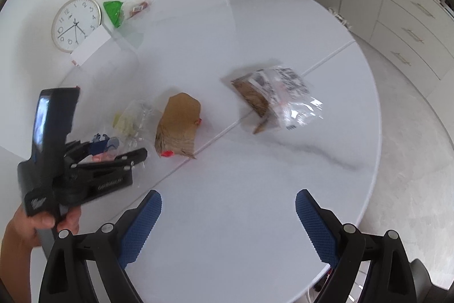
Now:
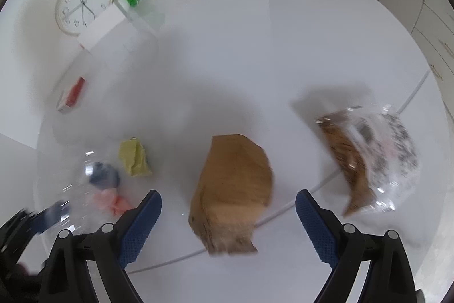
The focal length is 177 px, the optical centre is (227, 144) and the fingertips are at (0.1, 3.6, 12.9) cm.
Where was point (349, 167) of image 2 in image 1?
[257, 106]
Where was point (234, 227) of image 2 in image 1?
[179, 139]
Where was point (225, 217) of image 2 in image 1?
[173, 131]
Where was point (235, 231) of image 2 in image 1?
[180, 142]
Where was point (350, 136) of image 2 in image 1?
[251, 84]
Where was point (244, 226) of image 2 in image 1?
[186, 139]
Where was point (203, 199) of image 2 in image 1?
[161, 125]
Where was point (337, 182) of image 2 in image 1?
[252, 118]
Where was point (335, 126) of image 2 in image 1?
[242, 82]
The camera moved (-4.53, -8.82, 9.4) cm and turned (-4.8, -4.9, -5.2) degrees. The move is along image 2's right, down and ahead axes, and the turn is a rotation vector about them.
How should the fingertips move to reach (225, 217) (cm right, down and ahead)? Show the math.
In image 1: (173, 131)
Lens distortion: small
With the camera's turn undone = (173, 131) rotated by (4.8, 4.9, 5.2) degrees = (191, 112)
Parallax in y = 112 - 217 = -105 px
Pixels from centre = 112 - 144 = -32 px
Depth = (focal length · move down - pixels from centre · move ahead) / parallax = (177 · (-8.82) - (-32) · 9.4) / (-105) = (-1561.14 - (-300.8)) / (-105) = -1260.34 / (-105) = 12.0 cm
Right of the camera ≈ -0.2 cm
Down from the camera ≈ 5.3 cm
From the fingertips = (right, down, depth) - fingertips = (-0.2, 5.3, 12.0) - (0.1, 3.6, 12.9) = (-0.3, 1.7, -0.9) cm
Would closing now pinch that exact spot? maybe
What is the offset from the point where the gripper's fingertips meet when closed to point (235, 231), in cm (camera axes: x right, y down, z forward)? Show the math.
In image 1: (180, 142)
Lens distortion: too large to triangulate
Estimated depth ≈ 11.2 cm
Right of the camera ≈ 0.5 cm
Down from the camera ≈ 6.0 cm
From the fingertips = (right, down, depth) - fingertips = (0.5, 6.0, 11.2) - (0.1, 3.6, 12.9) = (0.4, 2.4, -1.7) cm
Would closing now pinch that exact spot? no
